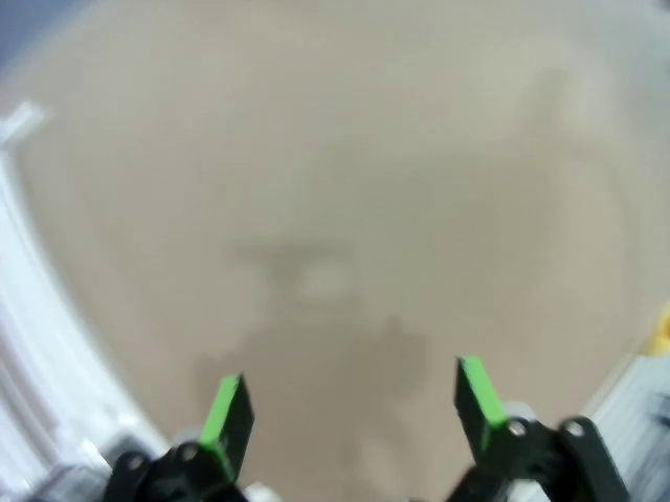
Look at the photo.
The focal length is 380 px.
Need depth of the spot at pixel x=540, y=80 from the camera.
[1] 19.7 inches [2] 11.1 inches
2
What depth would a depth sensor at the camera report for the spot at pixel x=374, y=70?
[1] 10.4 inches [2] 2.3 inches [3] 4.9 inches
1
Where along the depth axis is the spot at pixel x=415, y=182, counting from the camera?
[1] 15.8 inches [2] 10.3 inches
2
